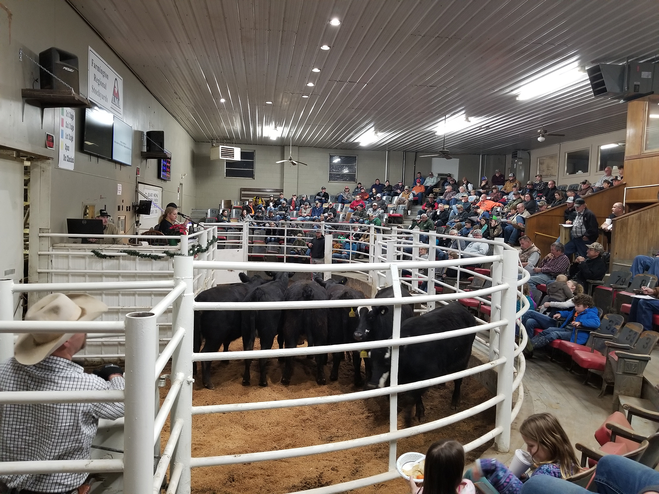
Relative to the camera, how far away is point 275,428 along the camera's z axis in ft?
12.1

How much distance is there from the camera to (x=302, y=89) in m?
11.9

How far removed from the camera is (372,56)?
9.27 meters

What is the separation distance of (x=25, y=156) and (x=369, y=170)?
1916 cm

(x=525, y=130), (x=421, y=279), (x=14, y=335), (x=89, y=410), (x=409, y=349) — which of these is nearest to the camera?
(x=89, y=410)

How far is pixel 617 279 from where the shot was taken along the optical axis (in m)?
7.07

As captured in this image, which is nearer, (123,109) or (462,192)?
(123,109)

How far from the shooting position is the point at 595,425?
148 inches

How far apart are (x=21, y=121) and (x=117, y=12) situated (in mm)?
3016

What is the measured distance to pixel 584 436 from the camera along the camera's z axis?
3531 millimetres

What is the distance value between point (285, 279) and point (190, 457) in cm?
436

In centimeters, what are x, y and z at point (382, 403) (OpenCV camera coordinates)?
(52, 152, 428)

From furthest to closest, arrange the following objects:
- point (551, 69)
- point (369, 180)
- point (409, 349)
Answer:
point (369, 180) > point (551, 69) > point (409, 349)

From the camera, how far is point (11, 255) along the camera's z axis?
5605 millimetres

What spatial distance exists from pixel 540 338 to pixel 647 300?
1.41 m

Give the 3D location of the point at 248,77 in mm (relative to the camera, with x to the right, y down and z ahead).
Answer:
(-2008, -4214, 10977)

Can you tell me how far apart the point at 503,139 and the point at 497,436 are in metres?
17.9

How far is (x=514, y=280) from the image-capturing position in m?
3.07

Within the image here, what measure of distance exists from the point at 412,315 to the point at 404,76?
7069 mm

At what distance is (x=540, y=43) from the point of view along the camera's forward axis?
816cm

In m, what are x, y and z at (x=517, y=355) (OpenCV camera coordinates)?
(1.70, 0.99, 4.00)

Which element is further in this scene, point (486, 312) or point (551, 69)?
point (551, 69)
